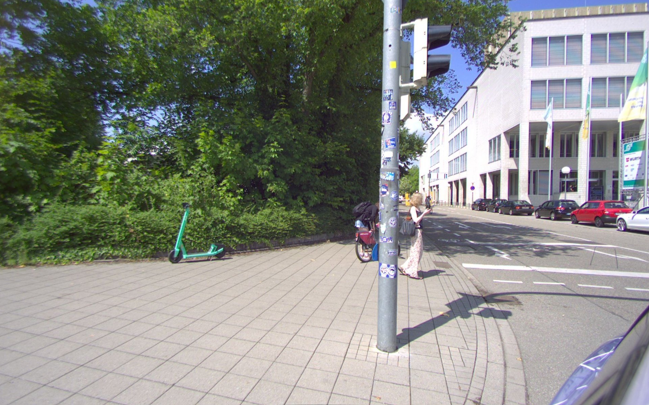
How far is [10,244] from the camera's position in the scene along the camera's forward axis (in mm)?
5876

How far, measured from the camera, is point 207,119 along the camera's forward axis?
32.6 ft

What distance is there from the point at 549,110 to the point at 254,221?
30.9 metres

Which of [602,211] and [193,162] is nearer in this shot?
[193,162]

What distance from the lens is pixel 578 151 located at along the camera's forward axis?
3858 centimetres

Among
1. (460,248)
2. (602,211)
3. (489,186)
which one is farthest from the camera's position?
(489,186)

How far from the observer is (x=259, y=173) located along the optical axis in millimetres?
9418

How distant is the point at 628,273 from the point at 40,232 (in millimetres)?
11379

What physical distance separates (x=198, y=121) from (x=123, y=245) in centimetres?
435

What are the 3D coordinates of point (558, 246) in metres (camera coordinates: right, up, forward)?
(7.30, -1.31, 10.64)

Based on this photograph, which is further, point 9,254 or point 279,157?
point 279,157

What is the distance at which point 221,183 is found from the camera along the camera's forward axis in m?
8.53

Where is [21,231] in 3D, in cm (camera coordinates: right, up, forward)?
(-545, -49, 599)

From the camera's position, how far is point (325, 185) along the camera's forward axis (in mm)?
10507

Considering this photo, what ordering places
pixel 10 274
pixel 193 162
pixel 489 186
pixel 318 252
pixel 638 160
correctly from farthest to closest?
1. pixel 489 186
2. pixel 638 160
3. pixel 193 162
4. pixel 318 252
5. pixel 10 274

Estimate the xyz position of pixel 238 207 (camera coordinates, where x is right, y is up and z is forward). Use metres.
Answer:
(-2.37, -0.13, 9.24)

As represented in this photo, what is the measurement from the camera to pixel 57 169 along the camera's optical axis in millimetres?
7045

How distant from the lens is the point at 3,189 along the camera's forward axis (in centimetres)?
722

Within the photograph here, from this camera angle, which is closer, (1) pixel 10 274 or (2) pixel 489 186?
(1) pixel 10 274

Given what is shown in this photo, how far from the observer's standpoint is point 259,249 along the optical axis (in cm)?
842

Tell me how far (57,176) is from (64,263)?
7.01ft

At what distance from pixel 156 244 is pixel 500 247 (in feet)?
31.3

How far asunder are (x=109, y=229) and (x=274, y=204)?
398cm
